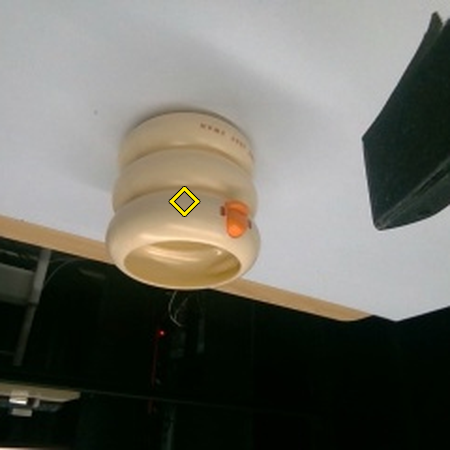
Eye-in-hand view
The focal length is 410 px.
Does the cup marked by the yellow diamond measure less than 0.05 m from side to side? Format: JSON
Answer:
{"answer": false}
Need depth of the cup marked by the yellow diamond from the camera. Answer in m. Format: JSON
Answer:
{"answer_m": 0.239}
